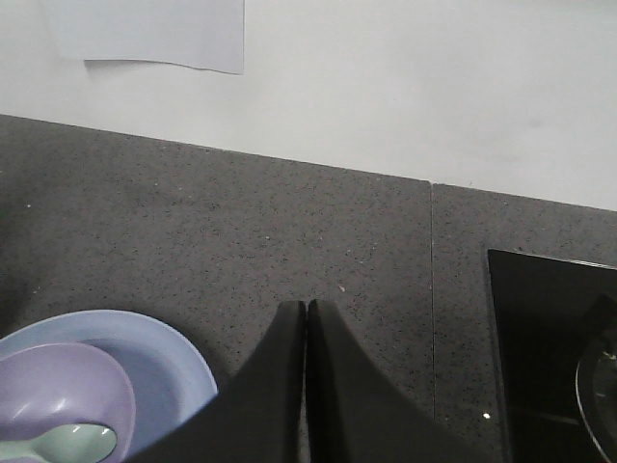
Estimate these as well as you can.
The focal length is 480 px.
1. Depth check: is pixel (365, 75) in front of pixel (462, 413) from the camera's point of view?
No.
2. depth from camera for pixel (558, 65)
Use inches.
Roughly 18.7 in.
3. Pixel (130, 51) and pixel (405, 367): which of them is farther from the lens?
Pixel (130, 51).
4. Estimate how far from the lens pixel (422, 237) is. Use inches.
Roughly 20.8 in.
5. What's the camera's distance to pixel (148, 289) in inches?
Roughly 18.0 in.
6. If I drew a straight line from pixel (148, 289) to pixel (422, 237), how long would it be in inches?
Roughly 11.5 in.
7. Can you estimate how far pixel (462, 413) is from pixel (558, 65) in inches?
Roughly 13.5 in.
